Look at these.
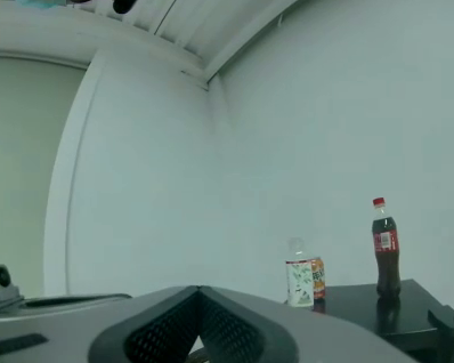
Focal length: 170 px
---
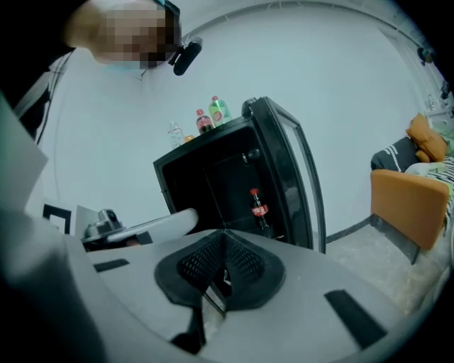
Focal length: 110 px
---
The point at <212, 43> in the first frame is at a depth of 54.0 in.
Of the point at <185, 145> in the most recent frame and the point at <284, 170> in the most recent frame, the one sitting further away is the point at <185, 145> in the most recent frame.
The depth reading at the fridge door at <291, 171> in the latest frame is 8.0 in.
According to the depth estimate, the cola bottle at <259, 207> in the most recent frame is 13.9 in from the camera.
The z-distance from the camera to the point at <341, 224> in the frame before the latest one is 28.2 in.
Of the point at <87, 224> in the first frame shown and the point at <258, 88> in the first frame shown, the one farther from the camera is the point at <258, 88> in the first frame shown.
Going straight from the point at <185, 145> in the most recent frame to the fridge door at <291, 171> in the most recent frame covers 11.3 in.
